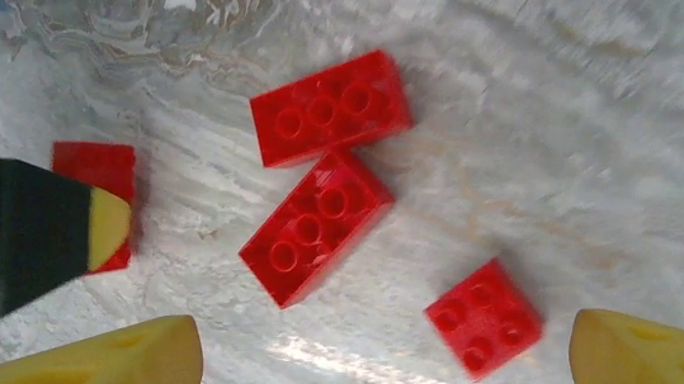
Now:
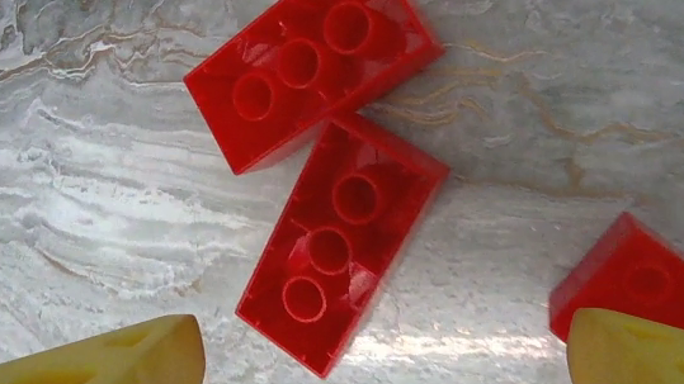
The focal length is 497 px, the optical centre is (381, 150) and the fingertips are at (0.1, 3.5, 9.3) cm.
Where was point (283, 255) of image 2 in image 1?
[279, 225]
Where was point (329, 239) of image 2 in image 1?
[309, 222]
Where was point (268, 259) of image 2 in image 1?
[269, 225]
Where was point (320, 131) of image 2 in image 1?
[323, 156]
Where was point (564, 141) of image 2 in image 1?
[470, 203]
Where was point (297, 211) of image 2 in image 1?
[295, 200]
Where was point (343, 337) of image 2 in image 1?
[300, 286]
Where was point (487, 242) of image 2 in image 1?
[408, 254]
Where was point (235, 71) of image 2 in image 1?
[282, 104]
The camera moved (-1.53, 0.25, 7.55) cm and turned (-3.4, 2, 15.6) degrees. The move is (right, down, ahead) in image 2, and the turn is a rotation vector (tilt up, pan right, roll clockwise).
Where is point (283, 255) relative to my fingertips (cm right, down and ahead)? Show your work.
Same point in image 1: (279, 225)
Lens distortion: small
With the camera's turn undone = (279, 225) rotated by (3.4, -2, -15.6) degrees = (282, 223)
Shift in y = 223 - 255 = -32 px
Pixels from centre = 223 - 150 = 73 px
Depth = (focal length * move down - pixels from centre * move ahead) / shift = (497 * 0.25 - 73 * 7.55) / (-32) = (124.25 - 551.15) / (-32) = -426.9 / (-32) = 13.3 cm
Right of the camera = (x - centre x) * depth / focal length = (283 - 381) * 13.3 / 497 = -2.6 cm
Down from the camera = (y - centre y) * depth / focal length = (255 - 150) * 13.3 / 497 = 2.8 cm
Offset = (right, down, depth) - fingertips = (-2.6, 2.8, 13.3) - (0.1, 3.5, 9.3) = (-2.7, -0.7, 4.0) cm
Between the fingers? no
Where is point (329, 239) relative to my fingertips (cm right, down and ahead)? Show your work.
Same point in image 1: (309, 222)
Lens distortion: small
With the camera's turn undone = (309, 222) rotated by (3.4, -2, -15.6) degrees = (310, 212)
Shift in y = 212 - 239 = -27 px
Pixels from centre = 212 - 150 = 62 px
Depth = (focal length * move down - pixels from centre * move ahead) / shift = (497 * 0.25 - 62 * 7.55) / (-27) = (124.25 - 468.1) / (-27) = -343.85 / (-27) = 12.7 cm
Right of the camera = (x - centre x) * depth / focal length = (329 - 381) * 12.7 / 497 = -1.3 cm
Down from the camera = (y - centre y) * depth / focal length = (239 - 150) * 12.7 / 497 = 2.3 cm
Offset = (right, down, depth) - fingertips = (-1.3, 2.3, 12.7) - (0.1, 3.5, 9.3) = (-1.4, -1.2, 3.4) cm
Between the fingers? no
